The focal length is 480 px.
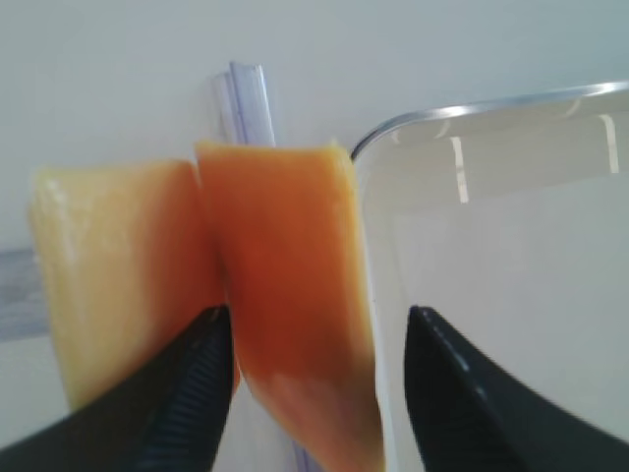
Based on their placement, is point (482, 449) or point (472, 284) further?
point (472, 284)

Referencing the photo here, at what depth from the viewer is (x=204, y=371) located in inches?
3.71

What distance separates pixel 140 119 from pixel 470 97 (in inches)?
4.56

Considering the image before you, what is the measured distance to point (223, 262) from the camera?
0.14 m

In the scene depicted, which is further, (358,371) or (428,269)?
(428,269)

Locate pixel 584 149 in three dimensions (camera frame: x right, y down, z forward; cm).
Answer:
(9.4, -2.3, 17.0)

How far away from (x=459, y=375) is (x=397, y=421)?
117 mm

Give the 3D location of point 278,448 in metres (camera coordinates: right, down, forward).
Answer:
(-0.015, 0.095, 0.198)

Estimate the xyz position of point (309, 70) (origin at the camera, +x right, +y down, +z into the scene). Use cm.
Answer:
(-0.2, -5.0, 16.6)

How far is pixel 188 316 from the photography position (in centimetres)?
12.1

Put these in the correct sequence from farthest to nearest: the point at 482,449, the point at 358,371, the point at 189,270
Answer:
1. the point at 189,270
2. the point at 358,371
3. the point at 482,449

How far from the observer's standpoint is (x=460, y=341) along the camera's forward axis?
3.83 inches

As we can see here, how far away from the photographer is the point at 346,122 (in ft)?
0.56

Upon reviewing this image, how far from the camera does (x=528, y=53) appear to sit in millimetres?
162

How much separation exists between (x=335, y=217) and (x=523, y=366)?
13.3 cm

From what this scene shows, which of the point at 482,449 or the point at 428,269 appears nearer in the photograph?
the point at 482,449

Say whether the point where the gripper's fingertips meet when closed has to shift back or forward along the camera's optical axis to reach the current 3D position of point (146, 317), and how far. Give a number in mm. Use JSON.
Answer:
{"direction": "back", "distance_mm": 20}

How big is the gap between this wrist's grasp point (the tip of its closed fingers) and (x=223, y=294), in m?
0.04

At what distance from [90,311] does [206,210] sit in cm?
6.0

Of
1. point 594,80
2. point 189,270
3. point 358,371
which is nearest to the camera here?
point 358,371

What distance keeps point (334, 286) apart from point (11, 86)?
0.15 m

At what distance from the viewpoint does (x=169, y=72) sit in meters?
0.17

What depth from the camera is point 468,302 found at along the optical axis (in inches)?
7.19

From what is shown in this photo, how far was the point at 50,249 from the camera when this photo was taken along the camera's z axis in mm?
81

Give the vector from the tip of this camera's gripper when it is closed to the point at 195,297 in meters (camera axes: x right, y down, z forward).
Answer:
(-0.033, -0.006, 0.006)

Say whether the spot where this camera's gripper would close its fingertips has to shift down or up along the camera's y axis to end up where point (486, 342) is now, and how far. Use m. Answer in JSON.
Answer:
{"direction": "down", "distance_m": 0.021}

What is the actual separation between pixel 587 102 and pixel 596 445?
5.24 inches
